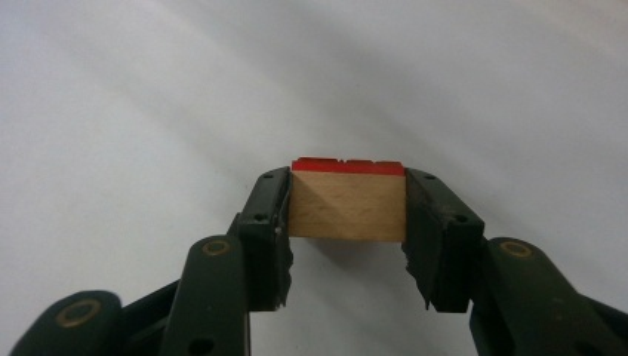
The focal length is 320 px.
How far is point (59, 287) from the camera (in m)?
0.12
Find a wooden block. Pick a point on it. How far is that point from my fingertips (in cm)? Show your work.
Where the fingertips would meet: at (338, 196), depth ≈ 11.2 cm
Wooden block: at (347, 202), depth ≈ 8.5 cm
Ahead = object depth - fingertip depth = 8.5 - 11.2 = -2.7 cm
Right of the fingertips ≈ 0.0 cm
Down from the fingertips ≈ 0.0 cm
Total distance = √(ahead² + right² + down²) = √((-2.7)² + 0.0² + 0.0²) = 2.7 cm
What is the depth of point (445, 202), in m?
0.07
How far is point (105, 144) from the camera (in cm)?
13.4
